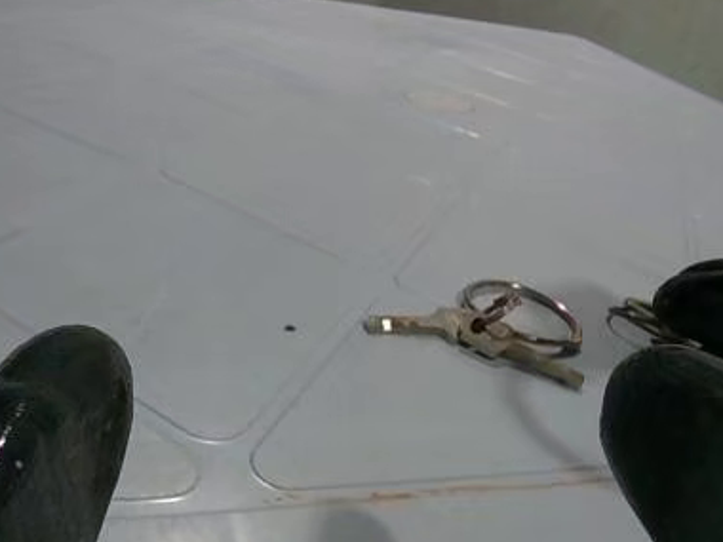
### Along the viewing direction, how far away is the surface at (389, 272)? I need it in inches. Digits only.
10.8

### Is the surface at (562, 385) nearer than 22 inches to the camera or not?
Yes

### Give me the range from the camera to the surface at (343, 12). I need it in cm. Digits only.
79.9

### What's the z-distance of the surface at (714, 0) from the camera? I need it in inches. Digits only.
41.3

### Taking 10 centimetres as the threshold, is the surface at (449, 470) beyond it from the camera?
Yes

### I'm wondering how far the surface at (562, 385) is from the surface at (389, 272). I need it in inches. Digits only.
2.9

